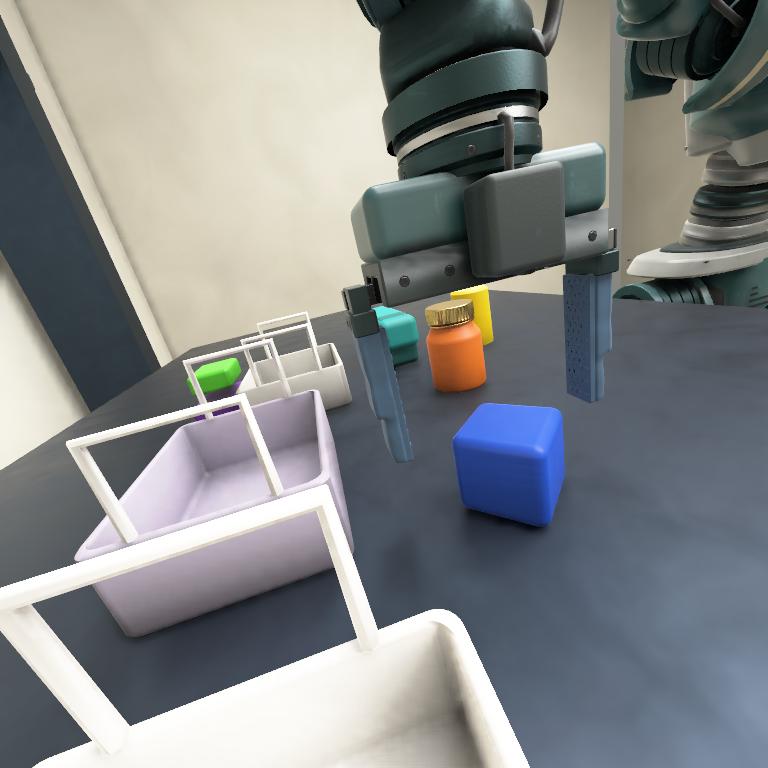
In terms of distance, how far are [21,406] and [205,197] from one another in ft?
4.223

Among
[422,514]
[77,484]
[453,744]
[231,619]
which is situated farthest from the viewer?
[77,484]

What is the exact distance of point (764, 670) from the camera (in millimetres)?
111

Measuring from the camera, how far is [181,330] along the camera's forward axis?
188.4 centimetres

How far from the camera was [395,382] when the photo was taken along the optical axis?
0.568 ft

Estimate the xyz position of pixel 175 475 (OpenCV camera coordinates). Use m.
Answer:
(-0.153, 0.067, 0.253)

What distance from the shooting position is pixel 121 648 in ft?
0.552

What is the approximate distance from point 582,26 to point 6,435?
10.128 feet

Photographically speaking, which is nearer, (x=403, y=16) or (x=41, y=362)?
(x=403, y=16)

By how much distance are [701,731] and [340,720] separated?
107 mm

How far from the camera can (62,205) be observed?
3.120ft

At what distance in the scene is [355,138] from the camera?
180.3 centimetres

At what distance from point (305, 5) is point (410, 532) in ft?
7.719

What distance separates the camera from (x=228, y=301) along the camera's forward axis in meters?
1.894

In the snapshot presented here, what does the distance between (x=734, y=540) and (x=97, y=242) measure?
1.419m

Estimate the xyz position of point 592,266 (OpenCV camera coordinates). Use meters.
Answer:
(0.108, -0.061, 0.179)

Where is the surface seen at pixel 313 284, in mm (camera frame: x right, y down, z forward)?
(-402, -568, 1965)

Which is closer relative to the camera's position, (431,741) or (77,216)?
(431,741)

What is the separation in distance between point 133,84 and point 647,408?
7.553 feet

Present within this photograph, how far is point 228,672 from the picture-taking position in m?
0.147

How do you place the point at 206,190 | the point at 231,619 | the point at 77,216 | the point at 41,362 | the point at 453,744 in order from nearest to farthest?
the point at 453,744 < the point at 231,619 < the point at 77,216 < the point at 41,362 < the point at 206,190

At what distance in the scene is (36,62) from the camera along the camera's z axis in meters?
1.432
